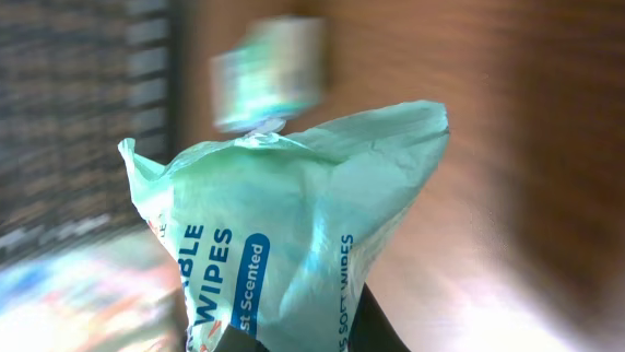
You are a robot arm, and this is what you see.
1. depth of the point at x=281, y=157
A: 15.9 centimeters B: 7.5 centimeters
B
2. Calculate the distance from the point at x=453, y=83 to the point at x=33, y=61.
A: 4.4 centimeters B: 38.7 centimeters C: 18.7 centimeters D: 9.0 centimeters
B
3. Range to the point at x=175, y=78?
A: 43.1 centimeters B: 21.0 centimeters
A
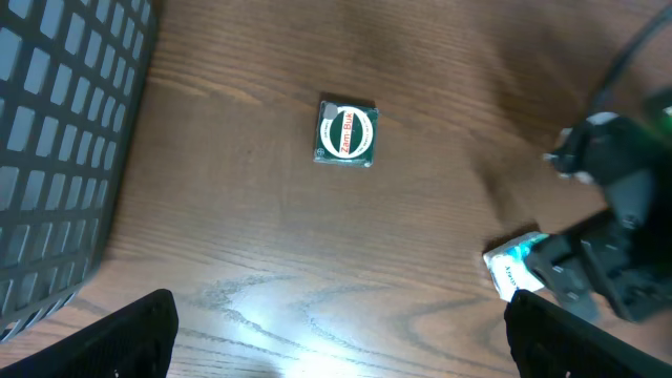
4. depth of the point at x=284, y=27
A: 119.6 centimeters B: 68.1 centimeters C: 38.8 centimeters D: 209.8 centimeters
C
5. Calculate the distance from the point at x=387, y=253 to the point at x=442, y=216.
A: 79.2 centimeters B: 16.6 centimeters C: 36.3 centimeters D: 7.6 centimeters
D
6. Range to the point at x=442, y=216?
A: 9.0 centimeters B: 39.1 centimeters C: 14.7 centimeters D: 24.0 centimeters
B
